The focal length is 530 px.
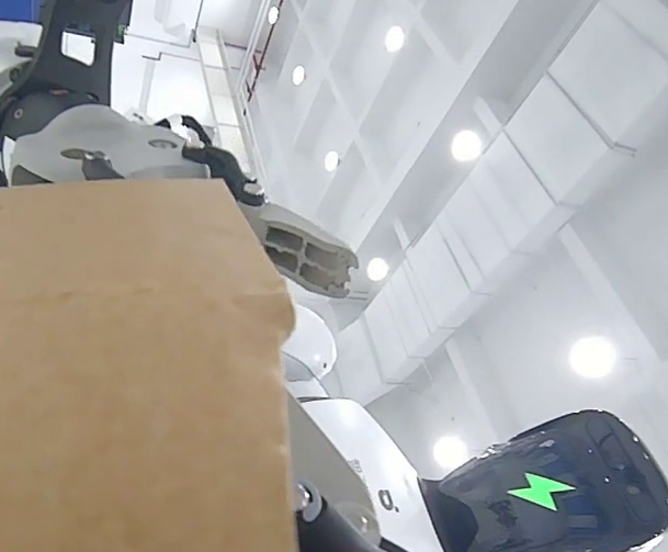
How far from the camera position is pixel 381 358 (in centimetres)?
600.6

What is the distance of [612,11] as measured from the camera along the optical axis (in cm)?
514.3

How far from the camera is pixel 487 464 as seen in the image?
60.7cm

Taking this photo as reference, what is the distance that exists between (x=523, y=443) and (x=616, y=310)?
463.4 cm

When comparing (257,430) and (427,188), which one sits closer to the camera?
(257,430)

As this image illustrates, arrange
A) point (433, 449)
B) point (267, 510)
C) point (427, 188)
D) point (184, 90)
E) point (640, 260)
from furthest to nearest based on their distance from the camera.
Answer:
point (184, 90) → point (427, 188) → point (433, 449) → point (640, 260) → point (267, 510)

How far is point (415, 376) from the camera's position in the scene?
589.4 cm

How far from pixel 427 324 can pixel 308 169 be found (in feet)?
10.71

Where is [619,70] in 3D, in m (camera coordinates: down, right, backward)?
(-1.691, 2.354, -5.056)

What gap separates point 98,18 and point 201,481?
226mm

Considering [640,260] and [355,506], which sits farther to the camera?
[640,260]

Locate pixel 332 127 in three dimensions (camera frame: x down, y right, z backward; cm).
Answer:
(-196.2, -3.7, -750.2)

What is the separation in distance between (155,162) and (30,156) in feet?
0.15

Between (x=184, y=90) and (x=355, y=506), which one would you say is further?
(x=184, y=90)

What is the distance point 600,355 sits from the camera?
474.9 centimetres

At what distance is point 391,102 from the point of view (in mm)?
6844

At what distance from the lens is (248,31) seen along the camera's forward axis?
28.171 ft

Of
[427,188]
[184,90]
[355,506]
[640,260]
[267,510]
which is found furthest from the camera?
[184,90]

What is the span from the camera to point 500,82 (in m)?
5.95

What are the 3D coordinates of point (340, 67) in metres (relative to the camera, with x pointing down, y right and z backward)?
(-2.701, 0.058, -7.427)

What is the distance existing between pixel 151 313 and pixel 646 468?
2.033 feet

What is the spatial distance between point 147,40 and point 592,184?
20.265 ft

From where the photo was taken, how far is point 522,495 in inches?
22.35
